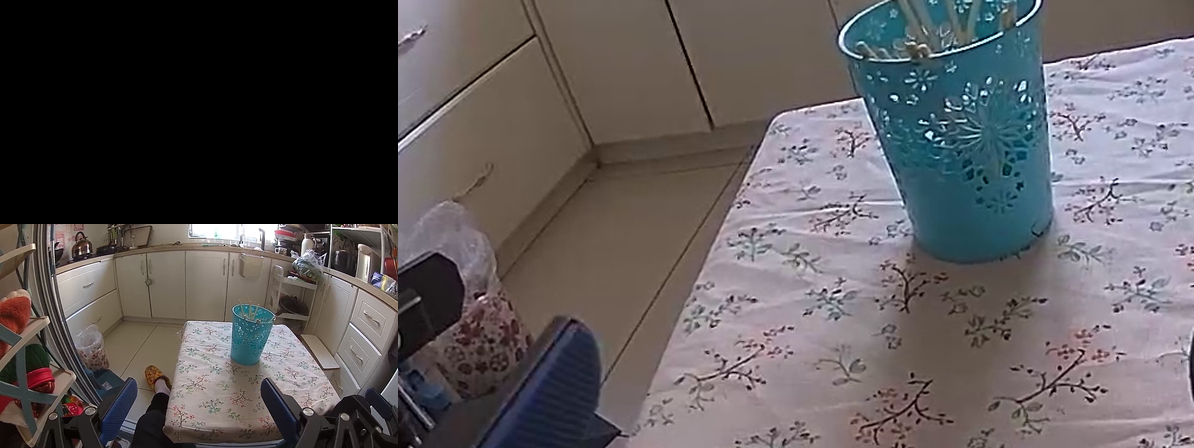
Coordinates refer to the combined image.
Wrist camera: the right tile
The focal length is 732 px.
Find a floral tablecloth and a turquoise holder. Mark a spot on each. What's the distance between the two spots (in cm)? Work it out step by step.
Floral tablecloth: pixel (1134, 274), depth ≈ 42.5 cm
Turquoise holder: pixel (975, 145), depth ≈ 43.1 cm
Gap in the image plane ≈ 12.7 cm
Depth gap = 43.1 − 42.5 = 0.6 cm
Total distance = √(gap in the image plane² + depth gap²) = √(12.7² + 0.6²) = 12.7 cm
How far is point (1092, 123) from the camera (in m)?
0.595
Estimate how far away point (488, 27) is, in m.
1.442
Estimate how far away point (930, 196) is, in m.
0.458
